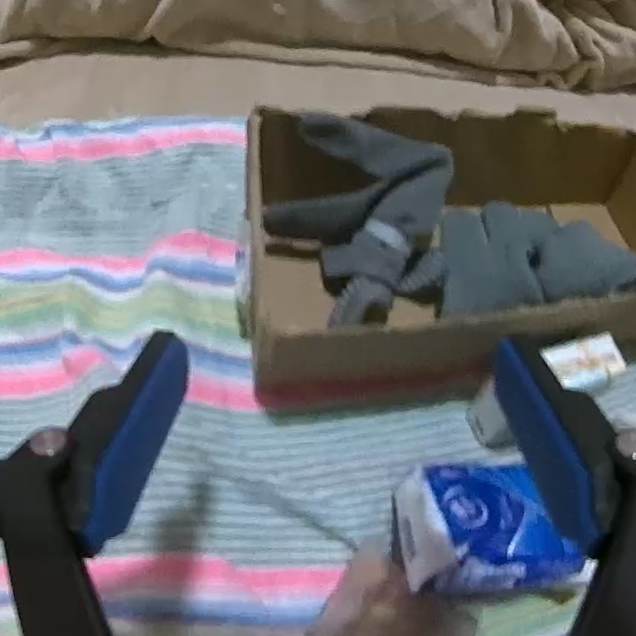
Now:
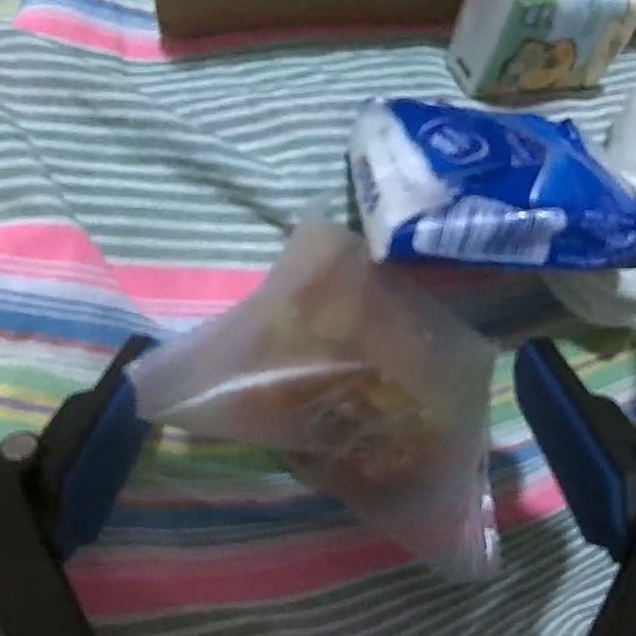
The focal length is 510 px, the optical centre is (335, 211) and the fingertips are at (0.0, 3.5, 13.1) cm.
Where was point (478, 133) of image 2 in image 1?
[482, 499]
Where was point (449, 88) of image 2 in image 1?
[469, 441]
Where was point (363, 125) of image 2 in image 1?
[406, 493]
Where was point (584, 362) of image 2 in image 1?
[544, 606]
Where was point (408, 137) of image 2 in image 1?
[436, 505]
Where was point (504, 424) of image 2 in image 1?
out of view
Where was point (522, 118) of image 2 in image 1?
[516, 473]
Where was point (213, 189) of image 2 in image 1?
[302, 520]
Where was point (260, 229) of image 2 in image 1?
[335, 545]
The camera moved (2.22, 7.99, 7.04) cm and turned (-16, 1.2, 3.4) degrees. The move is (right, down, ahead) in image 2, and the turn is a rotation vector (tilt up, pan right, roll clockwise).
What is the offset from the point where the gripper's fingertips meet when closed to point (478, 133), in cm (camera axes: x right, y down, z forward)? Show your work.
In image 1: (482, 499)
Lens distortion: too large to triangulate
Depth ≈ 12.9 cm
Right of the camera ≈ 3.8 cm
Down from the camera ≈ -2.1 cm
From the fingertips = (right, down, depth) − fingertips = (3.8, -2.1, 12.9) − (0.0, 3.5, 13.1) = (3.8, -5.6, -0.2) cm
Would the fingertips close on that exact spot? no
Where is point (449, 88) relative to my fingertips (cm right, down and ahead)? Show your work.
In image 1: (469, 441)
Lens distortion: too large to triangulate
Depth ≈ 16.2 cm
Right of the camera ≈ 3.8 cm
Down from the camera ≈ -4.1 cm
From the fingertips = (right, down, depth) − fingertips = (3.8, -4.1, 16.2) − (0.0, 3.5, 13.1) = (3.8, -7.6, 3.1) cm
Would the fingertips close on that exact spot? no
